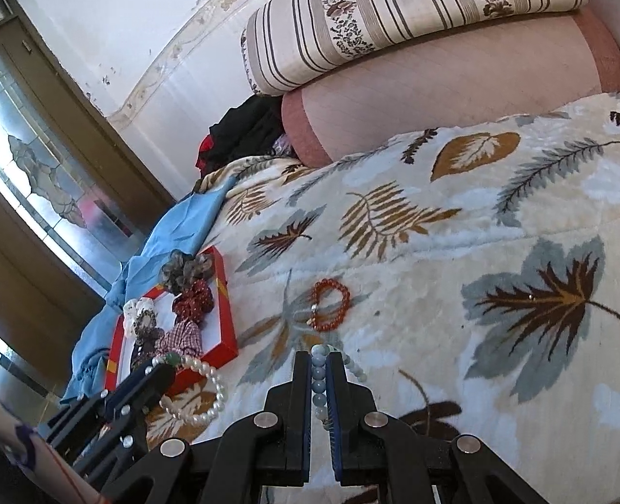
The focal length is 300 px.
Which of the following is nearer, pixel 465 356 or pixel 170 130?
pixel 465 356

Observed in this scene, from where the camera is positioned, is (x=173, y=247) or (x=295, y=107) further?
(x=173, y=247)

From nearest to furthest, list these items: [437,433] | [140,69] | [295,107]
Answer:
[437,433]
[295,107]
[140,69]

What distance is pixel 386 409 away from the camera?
0.647 ft

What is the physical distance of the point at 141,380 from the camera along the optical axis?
0.534ft

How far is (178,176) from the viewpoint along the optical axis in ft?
4.51

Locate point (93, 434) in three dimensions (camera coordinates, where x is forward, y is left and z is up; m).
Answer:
(0.134, 0.149, -0.118)

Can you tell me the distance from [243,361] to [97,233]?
1.13 m

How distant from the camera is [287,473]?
57 mm

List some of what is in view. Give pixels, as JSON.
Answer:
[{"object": "pale blue-green bead bracelet", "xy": [319, 385]}]

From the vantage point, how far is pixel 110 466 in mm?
97

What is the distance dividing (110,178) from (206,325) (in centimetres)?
112.6

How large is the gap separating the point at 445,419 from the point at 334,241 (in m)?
0.26

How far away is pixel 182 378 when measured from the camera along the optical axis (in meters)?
0.32

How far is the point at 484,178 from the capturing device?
320mm

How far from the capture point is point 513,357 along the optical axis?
6.68 inches

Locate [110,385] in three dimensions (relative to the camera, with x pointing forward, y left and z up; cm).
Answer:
(38.2, 33.7, -21.3)

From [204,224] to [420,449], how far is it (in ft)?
2.26
